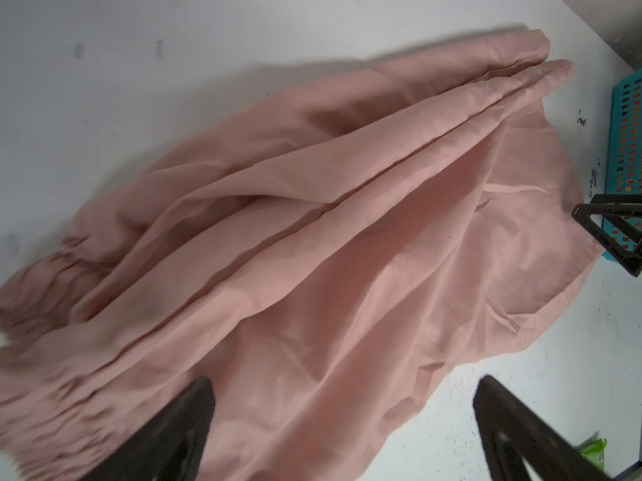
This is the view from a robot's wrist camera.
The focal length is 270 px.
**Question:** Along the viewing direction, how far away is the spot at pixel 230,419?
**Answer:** Approx. 16.9 centimetres.

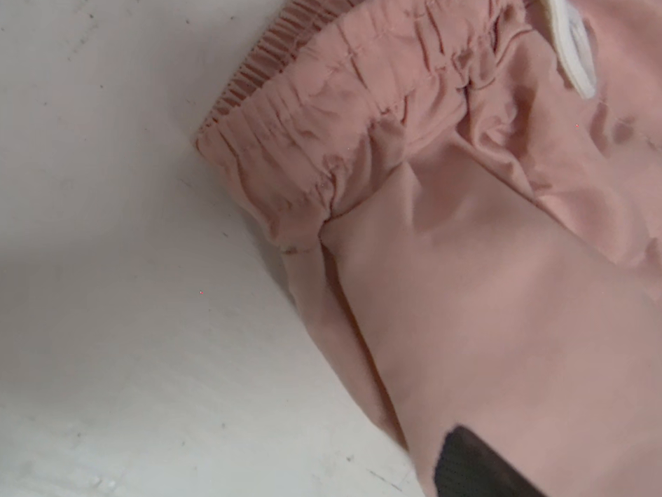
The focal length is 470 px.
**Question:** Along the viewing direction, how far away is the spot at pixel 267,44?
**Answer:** Approx. 14.0 centimetres.

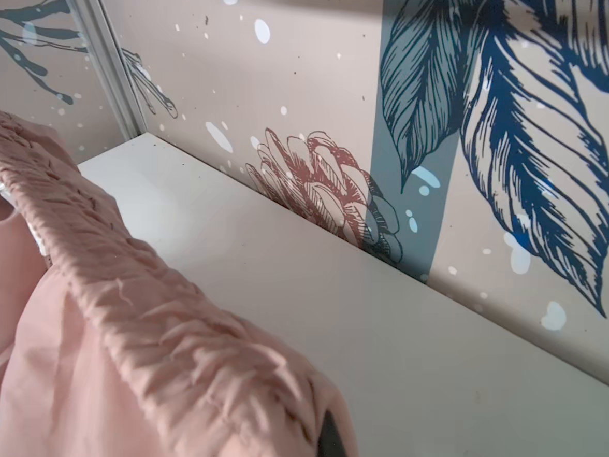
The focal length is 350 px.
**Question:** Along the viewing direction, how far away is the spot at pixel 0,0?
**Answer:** Approx. 52.3 centimetres.

